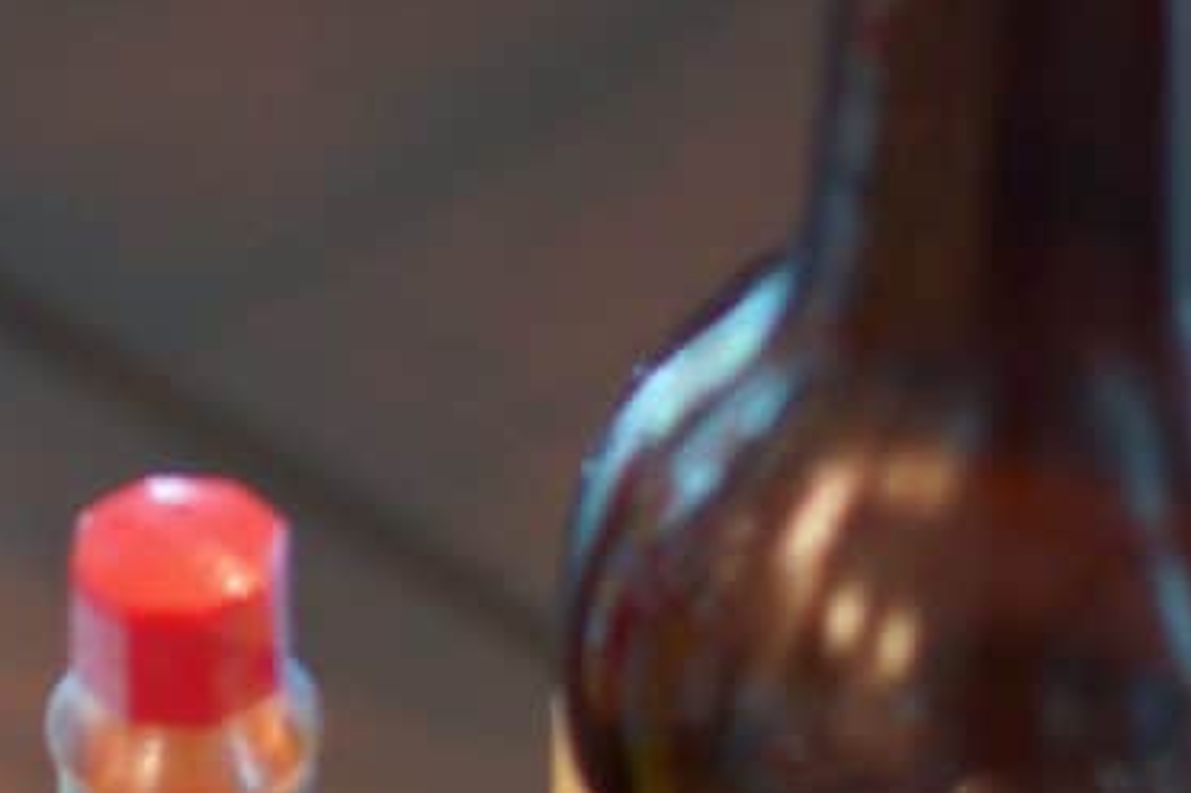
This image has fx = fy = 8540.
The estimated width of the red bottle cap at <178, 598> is 18 mm.
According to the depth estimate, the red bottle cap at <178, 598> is 700 mm from the camera.
